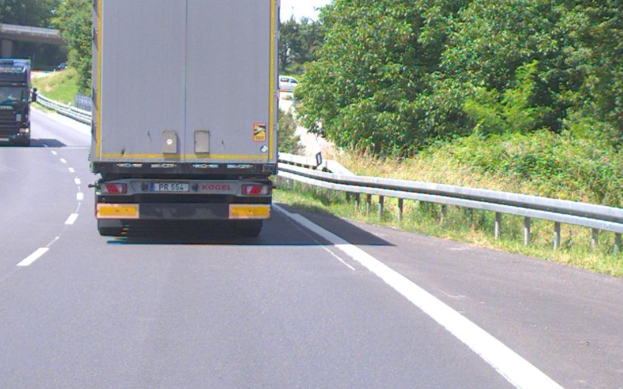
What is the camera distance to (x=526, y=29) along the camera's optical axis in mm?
73305

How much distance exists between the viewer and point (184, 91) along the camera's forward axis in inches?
1240

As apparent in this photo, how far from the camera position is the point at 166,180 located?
106 feet

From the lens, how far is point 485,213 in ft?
120

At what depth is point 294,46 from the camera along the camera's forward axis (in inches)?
1245

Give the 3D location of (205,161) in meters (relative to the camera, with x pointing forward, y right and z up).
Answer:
(35.08, -1.58, 0.49)

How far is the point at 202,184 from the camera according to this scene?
34.4 m

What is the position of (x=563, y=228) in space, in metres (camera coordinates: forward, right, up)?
(35.40, 3.78, -0.51)

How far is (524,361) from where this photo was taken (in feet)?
48.4

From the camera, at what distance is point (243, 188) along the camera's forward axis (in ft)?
107

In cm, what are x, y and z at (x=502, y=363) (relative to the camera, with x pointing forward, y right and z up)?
(1463, 119, -104)

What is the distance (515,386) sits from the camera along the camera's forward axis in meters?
13.3
